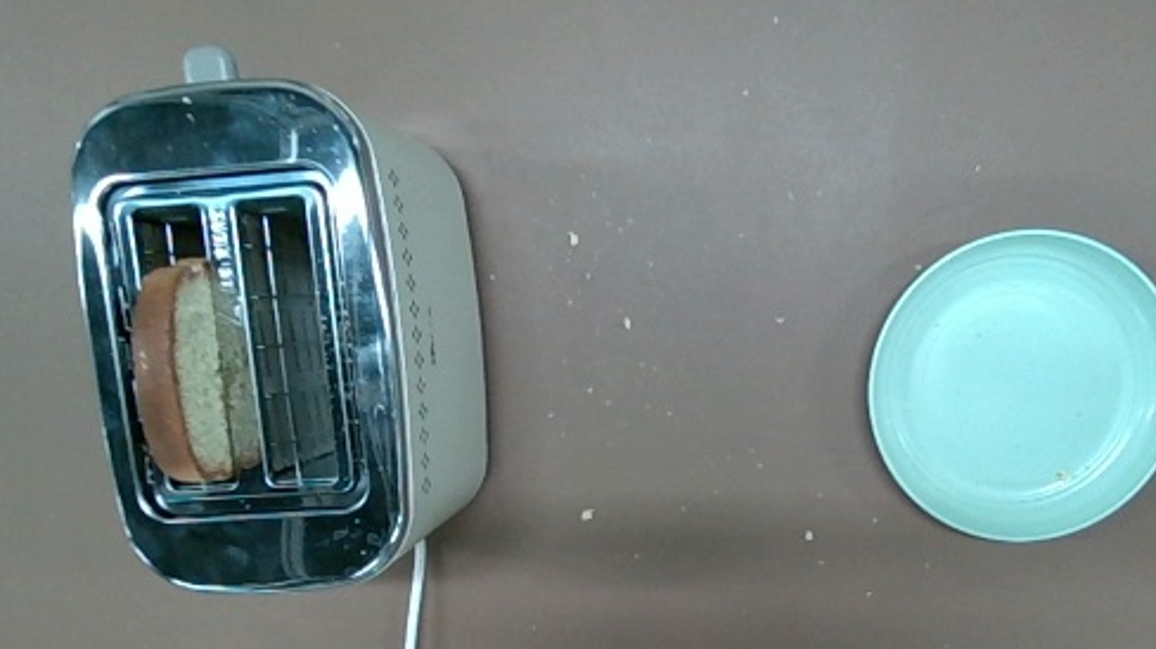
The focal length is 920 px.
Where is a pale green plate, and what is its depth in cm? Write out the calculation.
Position in the image: (1029, 384)
Endpoints: (1028, 230), (1028, 541)
Apparent span = 541 - 230 = 311 px
Real span: about 19.8 cm
Depth = focal length * real span / apparent span = 920 * 19.8 / 311 = 58.6 cm
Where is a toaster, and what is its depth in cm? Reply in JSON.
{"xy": [432, 339], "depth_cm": 49.2}
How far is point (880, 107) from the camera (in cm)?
57.8
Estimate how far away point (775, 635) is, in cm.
63.3
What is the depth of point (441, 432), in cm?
50.8
